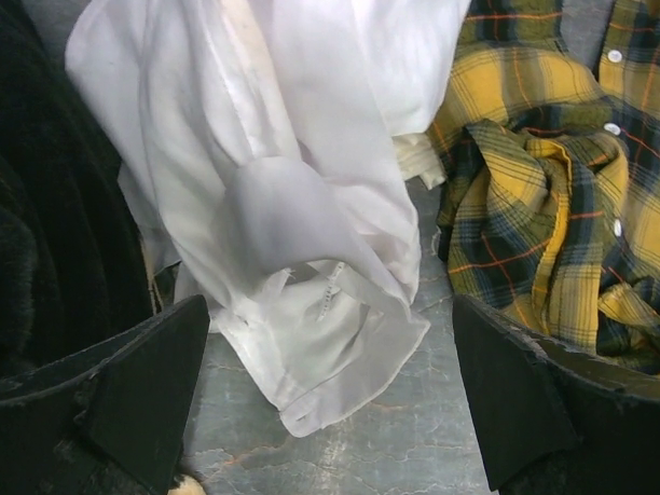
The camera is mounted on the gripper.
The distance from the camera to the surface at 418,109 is 27cm.
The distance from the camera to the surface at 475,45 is 33cm.
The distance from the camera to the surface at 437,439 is 34cm.
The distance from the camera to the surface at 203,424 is 30cm.
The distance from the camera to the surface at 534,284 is 30cm.
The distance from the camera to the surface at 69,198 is 19cm.
